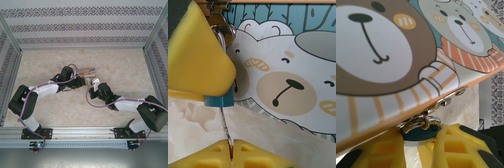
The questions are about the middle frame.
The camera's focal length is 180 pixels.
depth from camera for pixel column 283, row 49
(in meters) 0.077 m.
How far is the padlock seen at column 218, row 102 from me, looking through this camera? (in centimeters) 8.8 cm.
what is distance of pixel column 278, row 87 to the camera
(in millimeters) 86 mm.
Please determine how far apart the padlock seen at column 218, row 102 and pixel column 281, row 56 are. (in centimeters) 3.8 cm.
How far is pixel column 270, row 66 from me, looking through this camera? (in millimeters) 84 mm.
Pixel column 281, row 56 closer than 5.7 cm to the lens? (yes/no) No.
